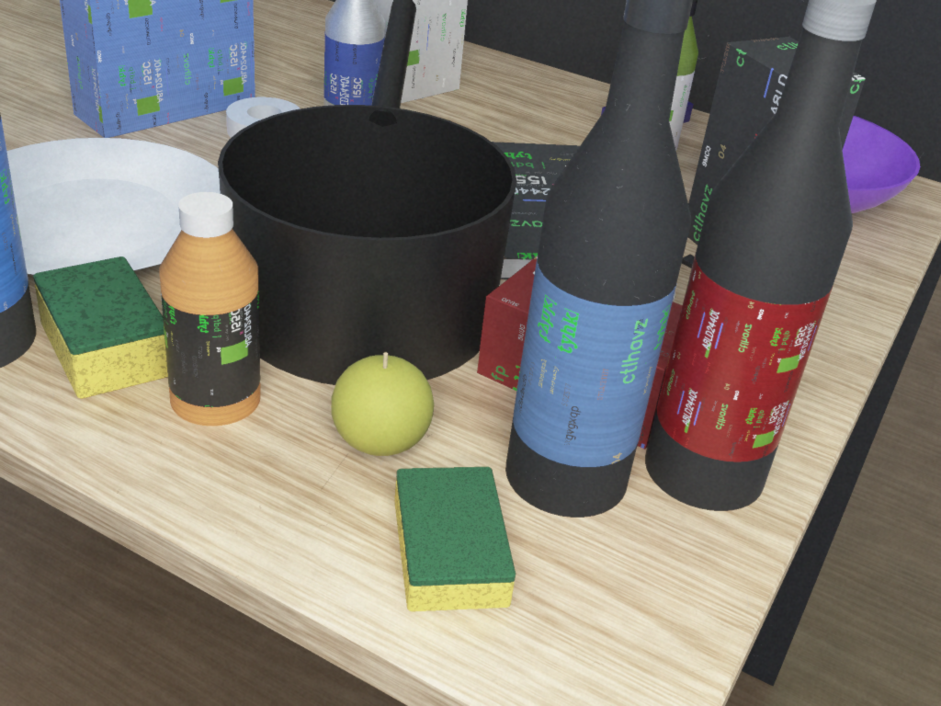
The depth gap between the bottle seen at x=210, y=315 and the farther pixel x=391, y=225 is 237mm.
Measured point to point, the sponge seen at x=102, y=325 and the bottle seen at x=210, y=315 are 97mm apart.
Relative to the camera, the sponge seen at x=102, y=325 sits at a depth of 686mm.
